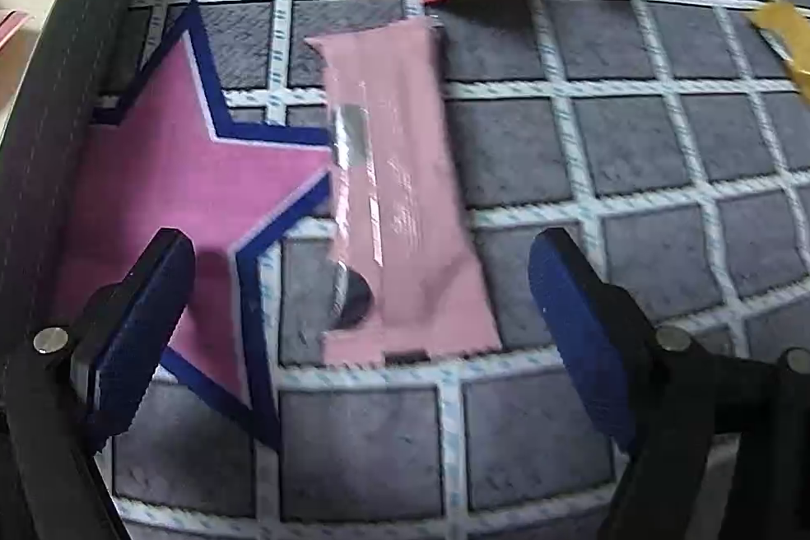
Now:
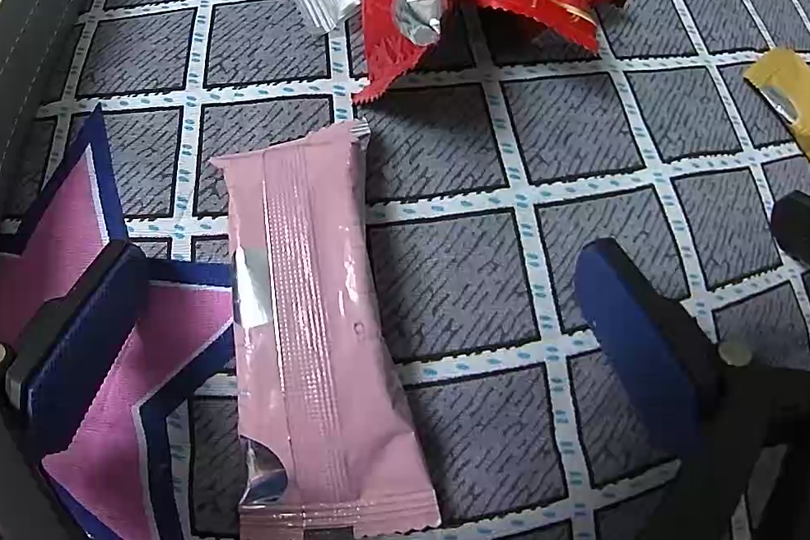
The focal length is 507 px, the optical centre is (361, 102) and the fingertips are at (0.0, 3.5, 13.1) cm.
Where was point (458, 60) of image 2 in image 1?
out of view
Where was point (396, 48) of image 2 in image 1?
out of view
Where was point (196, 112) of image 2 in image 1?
[286, 4]
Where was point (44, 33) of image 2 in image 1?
out of view
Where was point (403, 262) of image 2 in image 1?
[464, 131]
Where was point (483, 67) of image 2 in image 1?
out of view
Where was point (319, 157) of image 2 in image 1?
[405, 42]
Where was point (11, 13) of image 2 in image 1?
out of view
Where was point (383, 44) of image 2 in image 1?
out of view
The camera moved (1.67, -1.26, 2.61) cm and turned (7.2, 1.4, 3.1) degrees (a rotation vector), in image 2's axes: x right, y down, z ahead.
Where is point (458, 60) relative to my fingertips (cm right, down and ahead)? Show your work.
In image 1: out of view, so can't triangulate
Estimated depth ≈ 14.5 cm
Right of the camera = (x - centre x) * depth / focal length = (458 - 361) * 14.5 / 507 = 2.8 cm
Down from the camera = (y - centre y) * depth / focal length = (60 - 102) * 14.5 / 507 = -1.2 cm
Offset = (right, down, depth) - fingertips = (2.8, -1.2, 14.5) - (0.0, 3.5, 13.1) = (2.8, -4.7, 1.4) cm
Is that point where the fingertips would close? no
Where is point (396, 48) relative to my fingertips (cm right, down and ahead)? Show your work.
In image 1: out of view, so can't triangulate
Estimated depth ≈ 11.8 cm
Right of the camera = (x - centre x) * depth / focal length = (396 - 361) * 11.8 / 507 = 0.8 cm
Down from the camera = (y - centre y) * depth / focal length = (48 - 102) * 11.8 / 507 = -1.3 cm
Offset = (right, down, depth) - fingertips = (0.8, -1.3, 11.8) - (0.0, 3.5, 13.1) = (0.8, -4.8, -1.3) cm
Is that point where the fingertips would close? no
